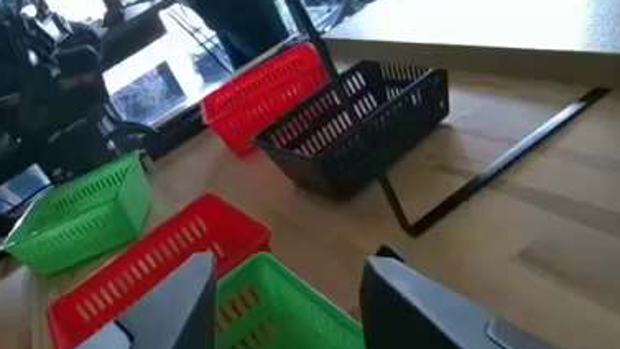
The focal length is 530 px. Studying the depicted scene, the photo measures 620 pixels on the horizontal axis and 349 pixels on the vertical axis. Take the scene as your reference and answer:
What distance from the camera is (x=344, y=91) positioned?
532mm

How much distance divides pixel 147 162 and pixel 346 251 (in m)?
0.42

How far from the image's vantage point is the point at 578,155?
0.38 meters

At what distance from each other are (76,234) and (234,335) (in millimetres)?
286

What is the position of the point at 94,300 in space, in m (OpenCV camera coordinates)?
(-0.164, 0.096, 0.385)

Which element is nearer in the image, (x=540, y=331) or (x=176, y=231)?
(x=540, y=331)

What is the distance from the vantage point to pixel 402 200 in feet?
1.36

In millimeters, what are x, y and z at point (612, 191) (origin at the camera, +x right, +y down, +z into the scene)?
(177, 11, 339)

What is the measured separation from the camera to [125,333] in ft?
0.22

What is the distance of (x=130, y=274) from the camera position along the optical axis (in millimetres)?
397

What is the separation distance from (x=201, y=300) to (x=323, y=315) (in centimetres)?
20.1

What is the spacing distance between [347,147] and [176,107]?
52.0 cm

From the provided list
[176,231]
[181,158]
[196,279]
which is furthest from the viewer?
[181,158]

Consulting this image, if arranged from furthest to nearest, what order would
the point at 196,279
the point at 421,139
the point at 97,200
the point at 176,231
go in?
the point at 97,200 → the point at 421,139 → the point at 176,231 → the point at 196,279

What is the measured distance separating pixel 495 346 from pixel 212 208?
35.4 cm

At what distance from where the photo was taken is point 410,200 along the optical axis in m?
0.41

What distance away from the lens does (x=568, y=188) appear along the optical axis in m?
0.36

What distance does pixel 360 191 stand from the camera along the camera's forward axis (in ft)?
1.46

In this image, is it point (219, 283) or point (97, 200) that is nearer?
point (219, 283)

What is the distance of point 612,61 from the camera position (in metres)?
0.17

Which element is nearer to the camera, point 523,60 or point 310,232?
point 523,60

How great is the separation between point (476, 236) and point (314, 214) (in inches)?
5.43

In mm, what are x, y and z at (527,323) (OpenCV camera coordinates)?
(108, 75, 282)
